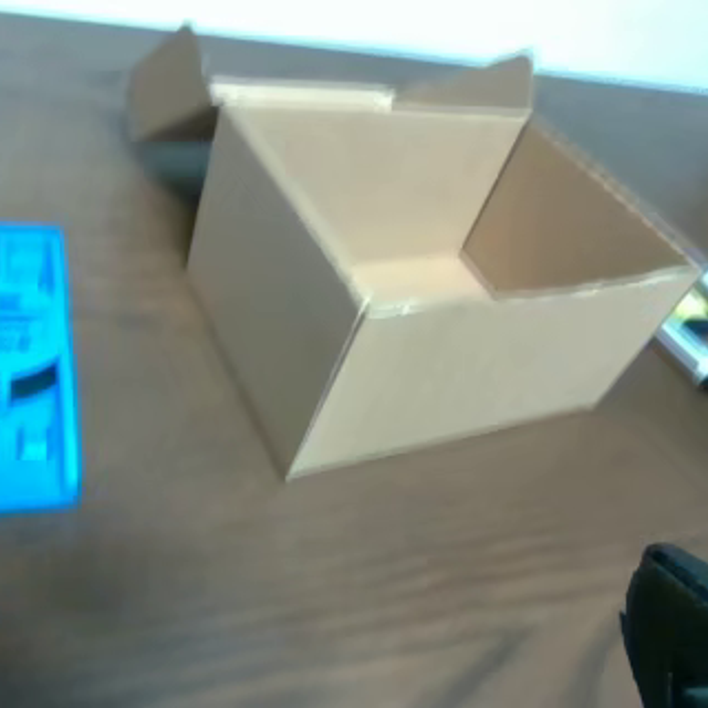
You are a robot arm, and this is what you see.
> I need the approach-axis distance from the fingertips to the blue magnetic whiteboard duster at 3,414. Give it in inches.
6.2 inches.
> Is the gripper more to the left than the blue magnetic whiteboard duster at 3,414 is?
No.
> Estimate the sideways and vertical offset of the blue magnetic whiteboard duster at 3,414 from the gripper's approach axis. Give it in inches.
Left: 4.3 inches / down: 3.0 inches.
